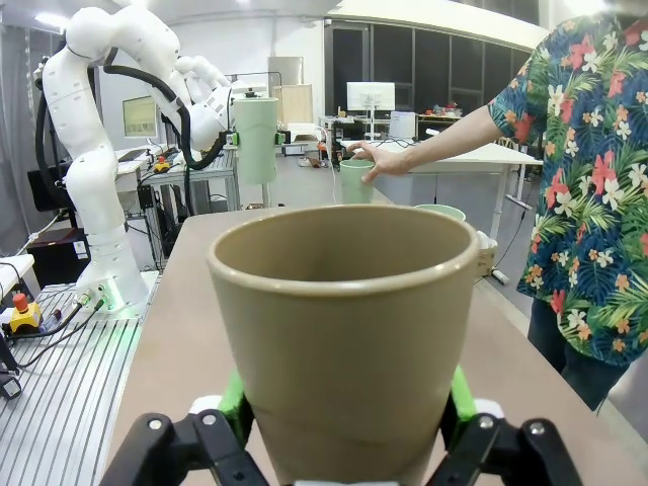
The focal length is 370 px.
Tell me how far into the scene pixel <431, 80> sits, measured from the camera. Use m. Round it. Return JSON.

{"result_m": 5.67}

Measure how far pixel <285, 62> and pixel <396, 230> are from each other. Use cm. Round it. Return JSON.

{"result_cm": 609}

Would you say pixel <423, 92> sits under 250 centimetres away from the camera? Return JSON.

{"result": false}

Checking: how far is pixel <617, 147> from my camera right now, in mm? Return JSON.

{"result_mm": 401}

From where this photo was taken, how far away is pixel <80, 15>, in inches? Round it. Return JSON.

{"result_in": 20}

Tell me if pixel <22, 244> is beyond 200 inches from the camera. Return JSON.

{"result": false}

